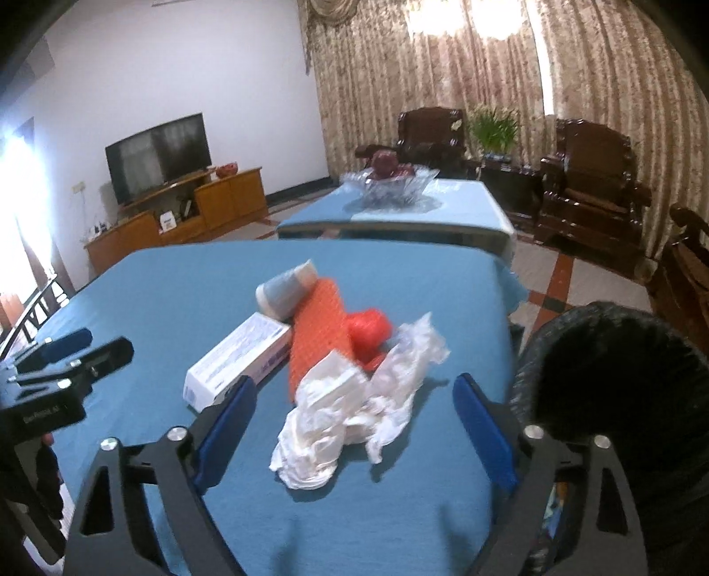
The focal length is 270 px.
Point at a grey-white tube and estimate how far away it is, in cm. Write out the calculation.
Pixel: (288, 288)
Opposite edges: (278, 274), (297, 307)
Size in pixels = sqrt((297 - 278)**2 + (307 - 274)**2) = 38 px
True size ~ 4.1 cm
Distance = focal length * true size / size in pixels = 270 * 4.1 / 38 = 29.1 cm
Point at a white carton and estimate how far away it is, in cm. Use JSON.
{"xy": [237, 359], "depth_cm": 23.1}
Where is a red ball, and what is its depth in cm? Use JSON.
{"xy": [368, 330], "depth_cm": 23.5}
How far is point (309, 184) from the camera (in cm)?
359.1
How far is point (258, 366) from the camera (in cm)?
23.5
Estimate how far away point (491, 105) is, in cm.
178.1
